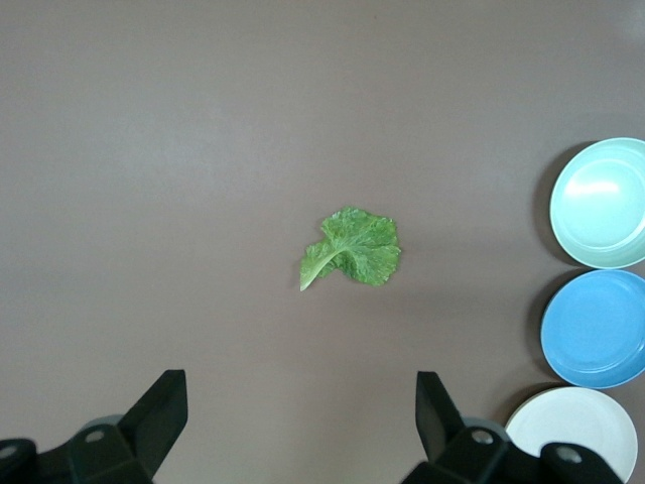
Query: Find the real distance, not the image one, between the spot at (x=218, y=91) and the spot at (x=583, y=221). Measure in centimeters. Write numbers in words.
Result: Sixty centimetres
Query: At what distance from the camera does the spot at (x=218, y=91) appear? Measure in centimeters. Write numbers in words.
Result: Fifty-eight centimetres
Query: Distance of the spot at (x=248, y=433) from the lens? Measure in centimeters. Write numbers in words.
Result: Sixty-six centimetres
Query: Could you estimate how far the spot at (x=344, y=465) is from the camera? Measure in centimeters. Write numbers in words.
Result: Sixty-seven centimetres
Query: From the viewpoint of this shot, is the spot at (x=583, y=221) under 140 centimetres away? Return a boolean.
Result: True
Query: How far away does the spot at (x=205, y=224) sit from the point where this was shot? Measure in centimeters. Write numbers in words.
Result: Sixty-one centimetres
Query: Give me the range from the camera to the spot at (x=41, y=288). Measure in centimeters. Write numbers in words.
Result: Sixty-two centimetres
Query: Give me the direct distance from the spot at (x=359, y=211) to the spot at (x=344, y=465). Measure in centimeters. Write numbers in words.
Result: Forty-four centimetres
